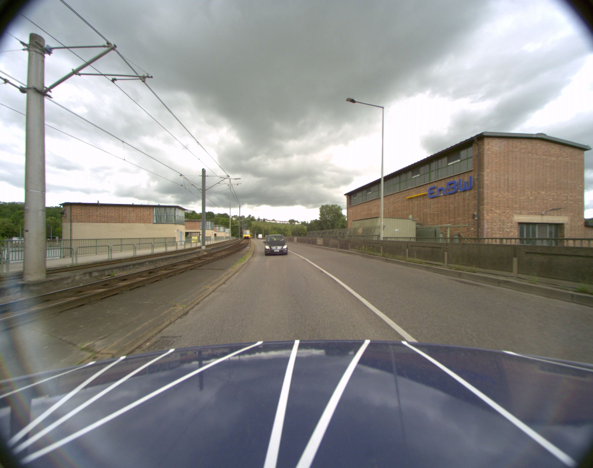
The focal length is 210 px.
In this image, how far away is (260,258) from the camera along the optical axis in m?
15.3

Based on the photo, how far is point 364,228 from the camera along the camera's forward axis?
19.2 meters

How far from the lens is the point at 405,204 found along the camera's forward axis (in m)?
23.3

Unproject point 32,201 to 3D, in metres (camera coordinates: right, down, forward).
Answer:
(-7.20, -0.93, 5.65)

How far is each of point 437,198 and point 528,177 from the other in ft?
19.9

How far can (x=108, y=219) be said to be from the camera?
2669 centimetres

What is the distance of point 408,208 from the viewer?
2283cm

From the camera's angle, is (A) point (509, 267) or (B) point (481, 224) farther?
(B) point (481, 224)

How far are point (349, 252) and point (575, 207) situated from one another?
19932mm

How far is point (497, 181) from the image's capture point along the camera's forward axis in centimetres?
1564

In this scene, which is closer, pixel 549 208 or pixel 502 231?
pixel 502 231

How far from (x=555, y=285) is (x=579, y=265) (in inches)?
24.3

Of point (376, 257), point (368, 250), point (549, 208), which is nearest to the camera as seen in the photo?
point (376, 257)

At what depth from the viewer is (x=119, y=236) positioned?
26985 millimetres

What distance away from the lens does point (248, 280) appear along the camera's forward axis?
797cm

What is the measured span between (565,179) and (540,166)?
9.89 ft

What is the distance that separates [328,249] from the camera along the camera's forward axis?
19.6 m

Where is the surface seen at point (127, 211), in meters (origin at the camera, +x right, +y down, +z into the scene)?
(-22.17, -3.29, 27.14)

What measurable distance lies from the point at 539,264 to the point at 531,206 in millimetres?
17299

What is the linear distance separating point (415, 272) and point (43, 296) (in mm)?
11888

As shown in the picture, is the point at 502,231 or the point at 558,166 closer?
the point at 502,231

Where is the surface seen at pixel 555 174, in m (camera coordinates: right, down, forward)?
(20.97, -4.99, 16.94)

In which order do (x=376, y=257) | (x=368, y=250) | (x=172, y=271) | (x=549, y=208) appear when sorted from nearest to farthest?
(x=172, y=271) < (x=376, y=257) < (x=368, y=250) < (x=549, y=208)
